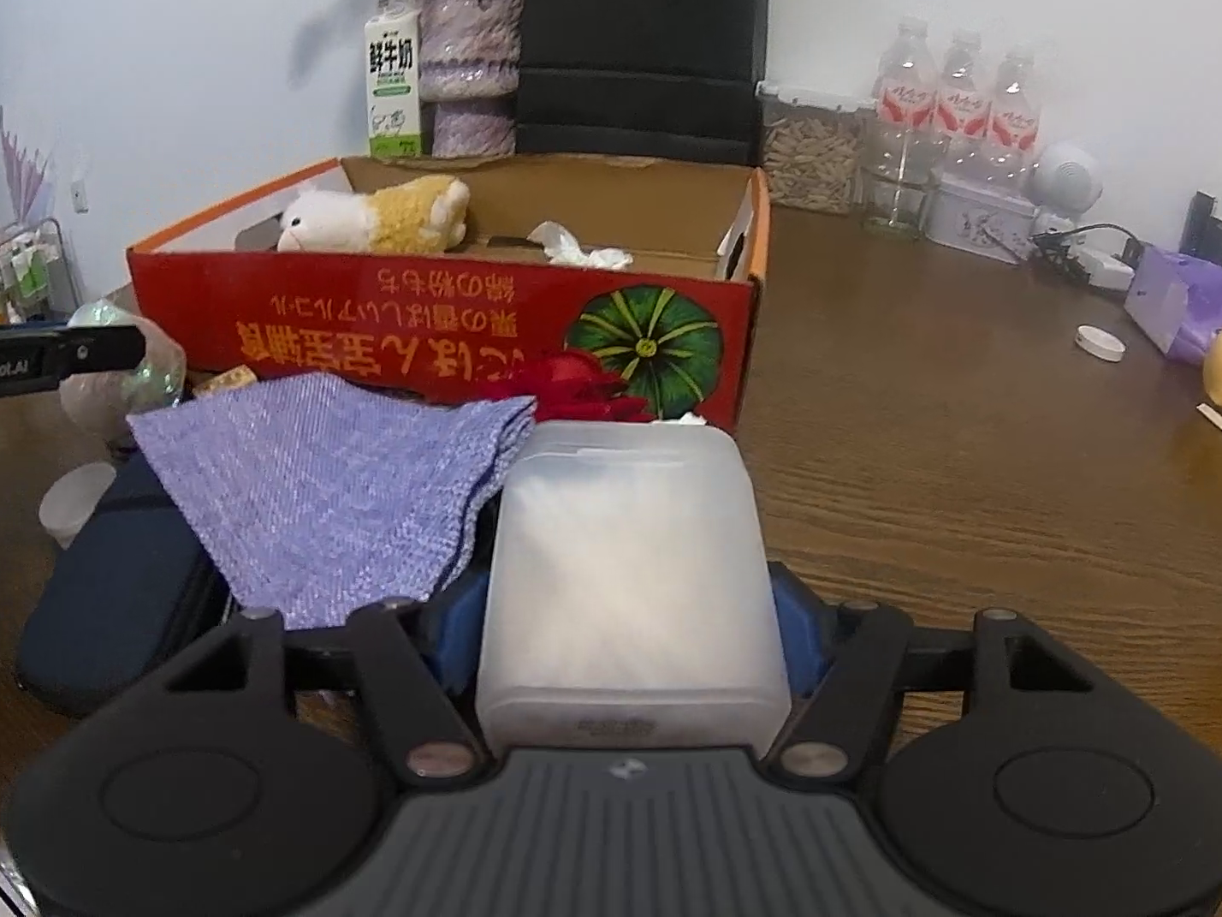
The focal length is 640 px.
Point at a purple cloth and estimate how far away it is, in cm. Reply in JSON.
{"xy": [330, 490], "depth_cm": 19.0}
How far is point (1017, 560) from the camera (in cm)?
20.2
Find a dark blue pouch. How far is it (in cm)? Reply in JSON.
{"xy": [116, 592], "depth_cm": 13.5}
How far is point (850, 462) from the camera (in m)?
0.250
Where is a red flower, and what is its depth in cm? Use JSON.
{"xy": [578, 386], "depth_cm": 21.1}
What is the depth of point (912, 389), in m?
0.305
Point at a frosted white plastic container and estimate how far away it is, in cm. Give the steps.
Location: (630, 567)
Opposite edges: (490, 585), (772, 587)
Size in the image = √((772 - 490)² + (587 - 585)²) = 282 px
Physical size ≈ 5.3 cm
Depth = focal length × physical size / size in the image = 640 × 5.3 / 282 = 12.0 cm
